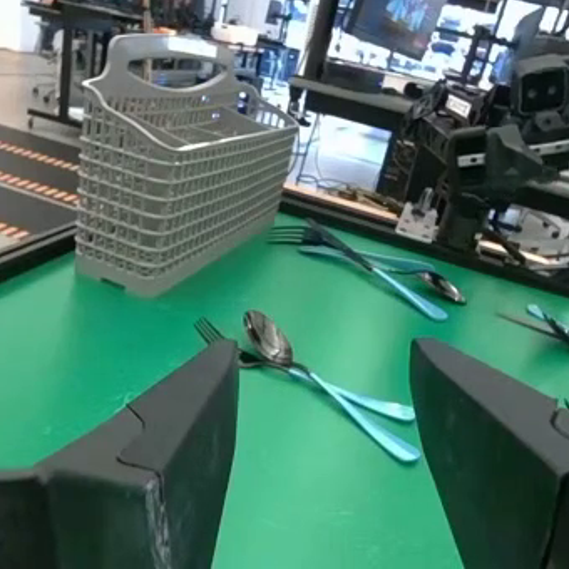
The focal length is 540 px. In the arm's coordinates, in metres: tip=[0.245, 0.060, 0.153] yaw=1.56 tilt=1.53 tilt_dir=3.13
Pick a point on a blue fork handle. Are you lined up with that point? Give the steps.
Blue fork handle: at (395, 410)
Spot straight below the gripper: below the image
Gap right in the image ≈ 0.105 m
Gap up in the image ≈ 0.228 m
Image right, in the arm's axes = (cos(yaw), sin(yaw)) = (cos(1.56), sin(1.56)) = (0.011, 1.000)
Image up, in the arm's axes = (-sin(yaw), cos(yaw)) = (-1.000, 0.011)
Move = gap right × image right + gap up × image up = 0.105 × (0.011, 1.000) + 0.228 × (-1.000, 0.011) = (-0.227, 0.108) m
Goal = tip + move = (0.245, 0.060) + (-0.227, 0.108) = (0.018, 0.168) m
Length of the move = √((-0.227)² + 0.108²) = 0.251 m
Lined up (within 0.02 m)? 0.251 ≥ 0.02, so no
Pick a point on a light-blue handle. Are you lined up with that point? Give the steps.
Light-blue handle: at (399, 449)
Spot straight below the gripper: below the image
Gap right in the image ≈ 0.099 m
Gap up in the image ≈ 0.187 m
Image right, in the arm's axes = (cos(yaw), sin(yaw)) = (cos(1.56), sin(1.56)) = (0.011, 1.000)
Image up, in the arm's axes = (-sin(yaw), cos(yaw)) = (-1.000, 0.011)
Move = gap right × image right + gap up × image up = 0.099 × (0.011, 1.000) + 0.187 × (-1.000, 0.011) = (-0.186, 0.101) m
Goal = tip + move = (0.245, 0.060) + (-0.186, 0.101) = (0.059, 0.161) m
Length of the move = √((-0.186)² + 0.101²) = 0.212 m
Lined up (within 0.02 m)? 0.212 ≥ 0.02, so no
